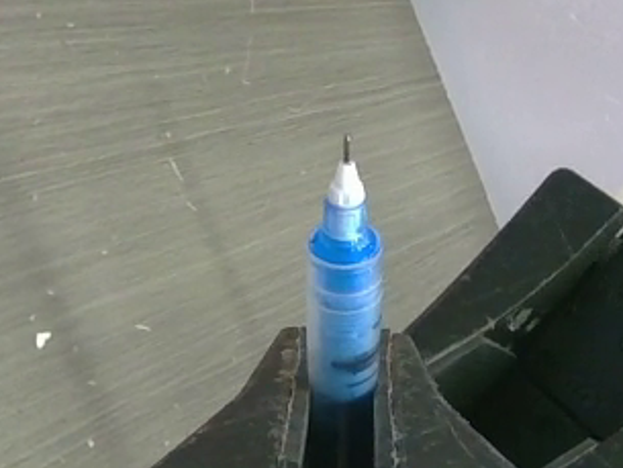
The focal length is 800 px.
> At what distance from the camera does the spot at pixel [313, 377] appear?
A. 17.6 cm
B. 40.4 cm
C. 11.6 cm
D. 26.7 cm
C. 11.6 cm
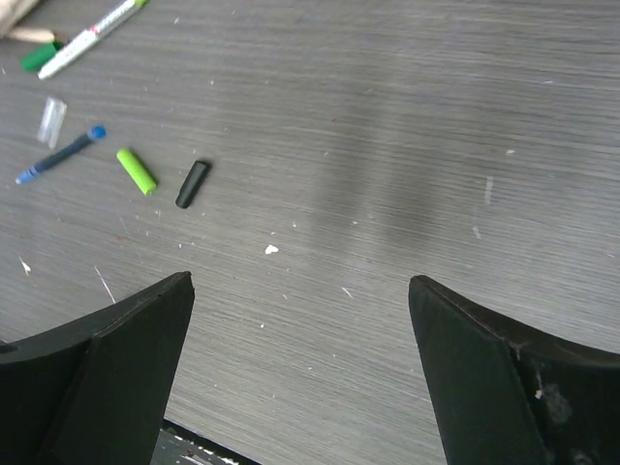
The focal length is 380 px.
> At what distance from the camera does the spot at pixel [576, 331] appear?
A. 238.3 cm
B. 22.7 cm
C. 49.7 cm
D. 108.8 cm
B. 22.7 cm
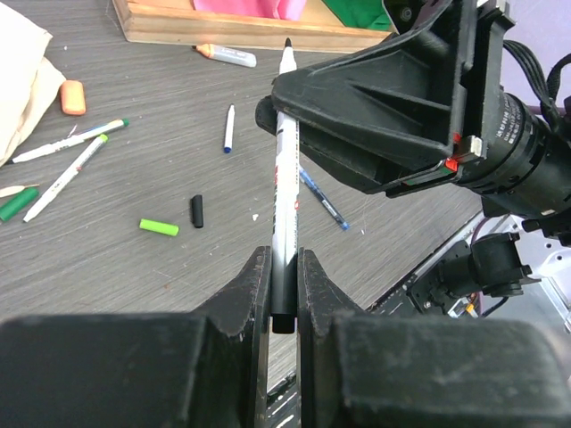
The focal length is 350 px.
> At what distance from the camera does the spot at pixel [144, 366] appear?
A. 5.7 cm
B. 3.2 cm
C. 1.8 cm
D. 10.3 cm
B. 3.2 cm
